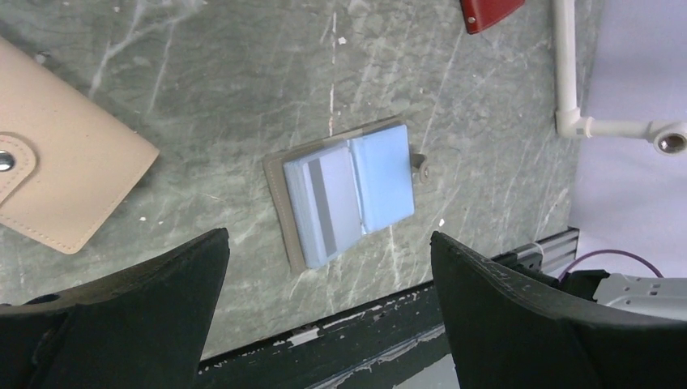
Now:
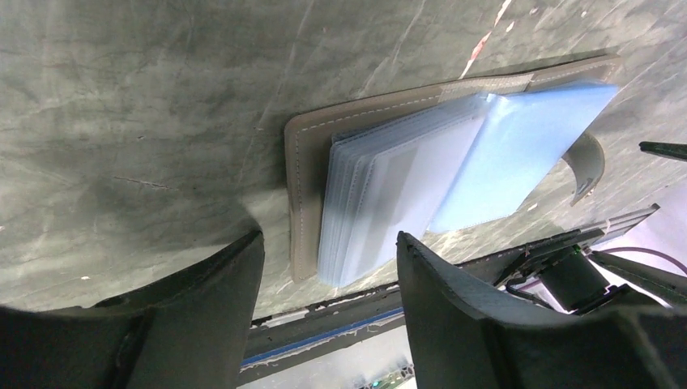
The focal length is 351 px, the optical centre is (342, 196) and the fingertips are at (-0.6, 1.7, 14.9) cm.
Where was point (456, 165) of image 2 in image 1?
[353, 177]
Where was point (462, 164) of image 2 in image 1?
[356, 177]
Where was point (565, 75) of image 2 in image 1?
[379, 127]
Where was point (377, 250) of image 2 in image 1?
[332, 235]
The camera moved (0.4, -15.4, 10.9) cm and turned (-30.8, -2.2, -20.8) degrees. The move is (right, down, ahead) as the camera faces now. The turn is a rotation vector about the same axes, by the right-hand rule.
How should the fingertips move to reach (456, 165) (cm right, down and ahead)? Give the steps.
Same point in image 1: (353, 177)
Lens distortion: small
Corrected for the turn = (353, 177) rotated by (30.8, 2.2, 20.8) degrees = (416, -25)
Disparity in y = -25 - 165 = -190 px
Pixels from centre = -25 - 196 = -221 px
Depth = (focal length * move down - pixels from centre * move ahead) / disparity = (351 * (-15.4) - (-221) * 10.9) / (-190) = (-5405.4 - (-2408.9)) / (-190) = -2996.5 / (-190) = 15.8 cm
Right of the camera = (x - centre x) * depth / focal length = (456 - 342) * 15.8 / 351 = 5.1 cm
Down from the camera = (y - centre y) * depth / focal length = (165 - 196) * 15.8 / 351 = -1.4 cm
From the fingertips = (right, down, depth) - fingertips = (5.1, -1.4, 15.8) - (-0.6, 1.7, 14.9) = (5.7, -3.1, 0.9) cm
If I closed now, would that point be between the fingertips? no
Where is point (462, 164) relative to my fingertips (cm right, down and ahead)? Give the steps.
Same point in image 1: (356, 177)
Lens distortion: small
Corrected for the turn = (356, 177) rotated by (30.8, 2.2, 20.8) degrees = (420, -24)
Disparity in y = -24 - 164 = -188 px
Pixels from centre = -24 - 196 = -220 px
Depth = (focal length * move down - pixels from centre * move ahead) / disparity = (351 * (-15.4) - (-220) * 10.9) / (-188) = (-5405.4 - (-2398)) / (-188) = -3007.4 / (-188) = 16.0 cm
Right of the camera = (x - centre x) * depth / focal length = (462 - 342) * 16.0 / 351 = 5.5 cm
Down from the camera = (y - centre y) * depth / focal length = (164 - 196) * 16.0 / 351 = -1.5 cm
From the fingertips = (right, down, depth) - fingertips = (5.5, -1.5, 16.0) - (-0.6, 1.7, 14.9) = (6.1, -3.2, 1.1) cm
If I closed now, would that point be between the fingertips? no
